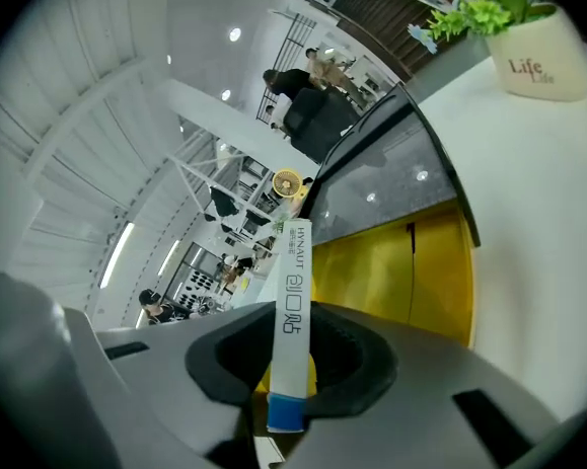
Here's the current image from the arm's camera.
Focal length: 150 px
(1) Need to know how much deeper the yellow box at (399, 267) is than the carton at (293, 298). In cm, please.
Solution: 3.8 centimetres.
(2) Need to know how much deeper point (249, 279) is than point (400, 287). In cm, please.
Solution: 115.9 centimetres.
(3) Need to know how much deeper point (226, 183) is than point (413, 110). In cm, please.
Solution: 174.9 centimetres.
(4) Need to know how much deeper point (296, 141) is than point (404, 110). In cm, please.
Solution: 91.9 centimetres.
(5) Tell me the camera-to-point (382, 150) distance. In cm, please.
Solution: 14.4 centimetres.
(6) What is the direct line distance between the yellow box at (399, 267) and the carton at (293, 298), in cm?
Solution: 10.6 centimetres.
